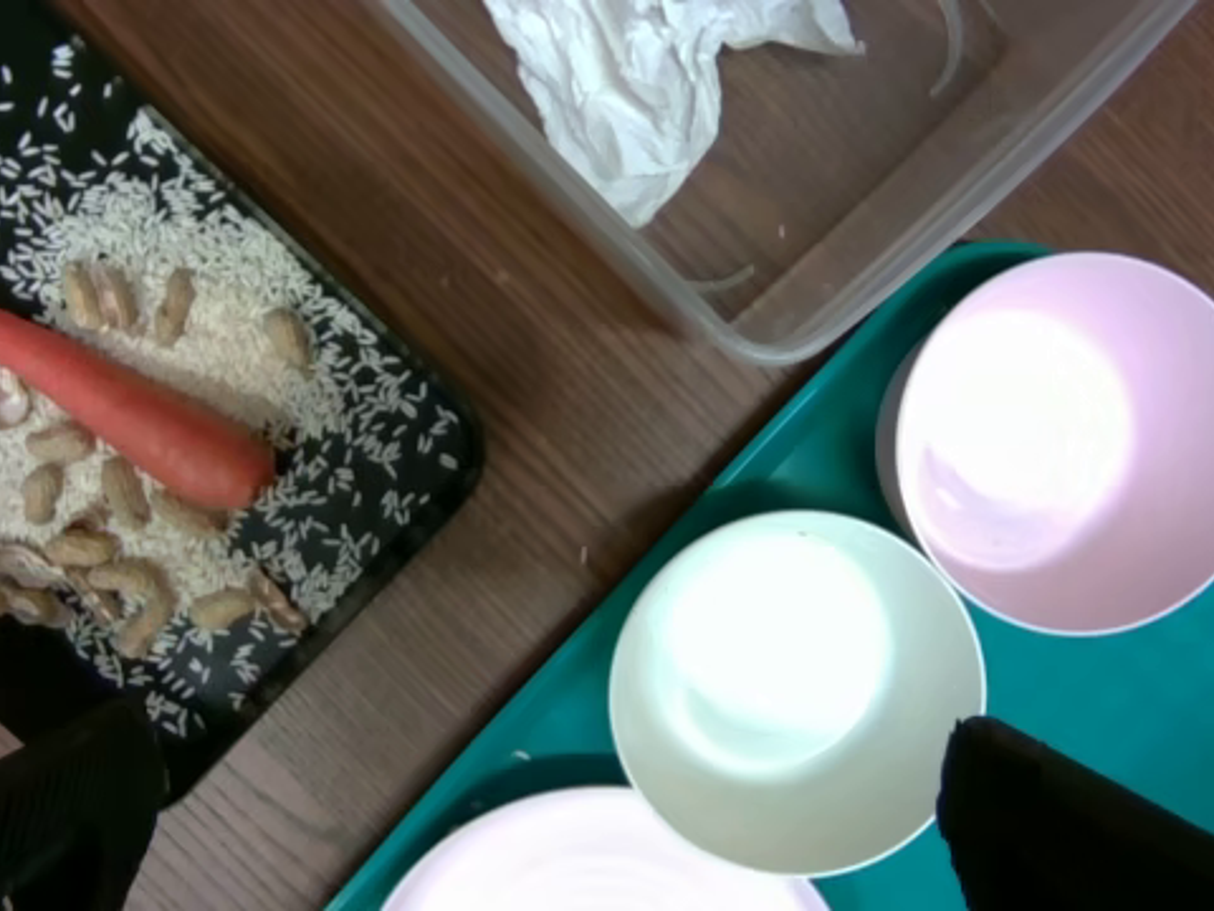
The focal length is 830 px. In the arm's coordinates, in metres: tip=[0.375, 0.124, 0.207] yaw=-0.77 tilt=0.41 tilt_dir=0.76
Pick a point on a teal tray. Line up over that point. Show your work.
Teal tray: at (1200, 707)
Spot straight below the gripper: (541, 522)
Offset right in the image ~ 0.248 m
Offset up in the image ~ -0.067 m
Image right, in the arm's axes = (cos(yaw), sin(yaw)) = (cos(-0.77), sin(-0.77)) = (0.718, -0.696)
Image up, in the arm's axes = (-sin(yaw), cos(yaw)) = (0.696, 0.718)
Move = offset right * image right + offset up * image up = 0.248 * (0.718, -0.696) + (-0.067) * (0.696, 0.718) = (0.131, -0.221) m
New position = tip + move = (0.375, 0.124) + (0.131, -0.221) = (0.506, -0.097) m
Distance to move = sqrt(0.131**2 + (-0.221)**2) = 0.257 m
Lined up before moving (within 0.02 m)? 0.257 >= 0.02, so no
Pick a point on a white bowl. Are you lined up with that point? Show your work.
White bowl: at (795, 687)
Spot straight below the gripper: (541, 522)
Offset right in the image ~ 0.092 m
Offset up in the image ~ -0.057 m
Image right, in the arm's axes = (cos(yaw), sin(yaw)) = (cos(-0.77), sin(-0.77)) = (0.718, -0.696)
Image up, in the arm's axes = (-sin(yaw), cos(yaw)) = (0.696, 0.718)
Move = offset right * image right + offset up * image up = 0.092 * (0.718, -0.696) + (-0.057) * (0.696, 0.718) = (0.026, -0.105) m
New position = tip + move = (0.375, 0.124) + (0.026, -0.105) = (0.401, 0.019) m
Distance to move = sqrt(0.026**2 + (-0.105)**2) = 0.108 m
Lined up (within 0.02 m)? 0.108 >= 0.02, so no
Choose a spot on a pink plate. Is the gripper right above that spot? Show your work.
Pink plate: at (570, 851)
Spot straight below the gripper: (541, 522)
Offset right in the image ~ 0.012 m
Offset up in the image ~ -0.123 m
Image right, in the arm's axes = (cos(yaw), sin(yaw)) = (cos(-0.77), sin(-0.77)) = (0.718, -0.696)
Image up, in the arm's axes = (-sin(yaw), cos(yaw)) = (0.696, 0.718)
Move = offset right * image right + offset up * image up = 0.012 * (0.718, -0.696) + (-0.123) * (0.696, 0.718) = (-0.077, -0.097) m
New position = tip + move = (0.375, 0.124) + (-0.077, -0.097) = (0.298, 0.027) m
Distance to move = sqrt((-0.077)**2 + (-0.097)**2) = 0.124 m
Lined up (within 0.02 m)? 0.124 >= 0.02, so no
